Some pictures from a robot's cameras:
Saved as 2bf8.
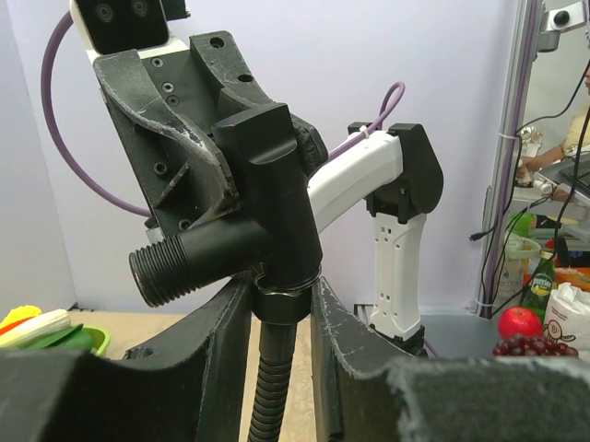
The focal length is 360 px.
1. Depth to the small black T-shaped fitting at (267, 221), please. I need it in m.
0.116 m
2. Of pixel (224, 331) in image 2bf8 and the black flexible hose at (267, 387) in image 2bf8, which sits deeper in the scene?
the black flexible hose at (267, 387) in image 2bf8
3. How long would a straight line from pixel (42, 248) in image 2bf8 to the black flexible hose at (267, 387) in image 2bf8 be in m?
0.912 m
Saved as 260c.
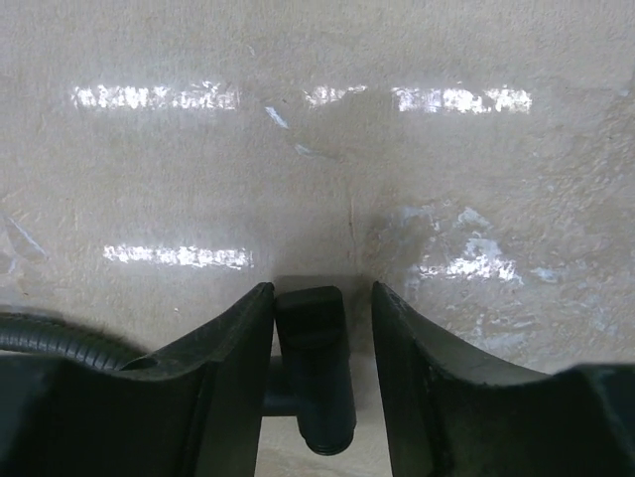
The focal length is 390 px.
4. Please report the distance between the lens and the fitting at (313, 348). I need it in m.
0.136 m
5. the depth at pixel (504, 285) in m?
0.147 m
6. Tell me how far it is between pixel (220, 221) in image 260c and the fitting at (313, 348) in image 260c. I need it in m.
0.059 m
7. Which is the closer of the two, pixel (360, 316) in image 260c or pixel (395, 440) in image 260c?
pixel (395, 440) in image 260c
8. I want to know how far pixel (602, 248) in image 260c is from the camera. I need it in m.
0.140 m
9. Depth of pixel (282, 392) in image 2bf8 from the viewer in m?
0.149 m
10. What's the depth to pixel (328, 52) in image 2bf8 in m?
0.716 m
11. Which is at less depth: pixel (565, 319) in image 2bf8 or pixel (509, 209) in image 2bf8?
pixel (565, 319) in image 2bf8
